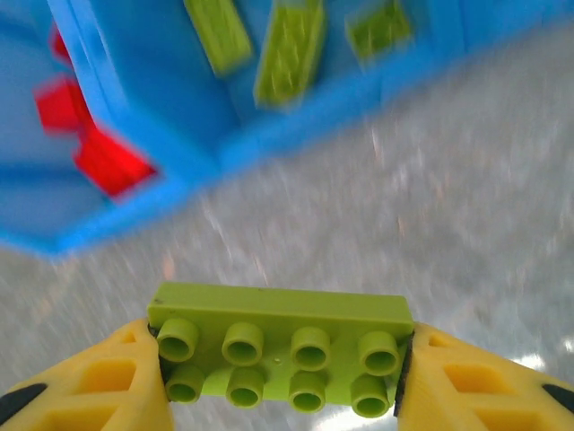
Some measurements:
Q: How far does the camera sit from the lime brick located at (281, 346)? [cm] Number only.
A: 8.6
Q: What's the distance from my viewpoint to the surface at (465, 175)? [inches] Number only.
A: 8.5
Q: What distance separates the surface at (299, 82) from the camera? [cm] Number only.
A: 22.3
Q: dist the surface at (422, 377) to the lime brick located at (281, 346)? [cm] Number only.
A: 3.4
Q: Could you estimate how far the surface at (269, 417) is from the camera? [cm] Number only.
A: 27.7
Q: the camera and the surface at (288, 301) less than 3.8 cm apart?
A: No
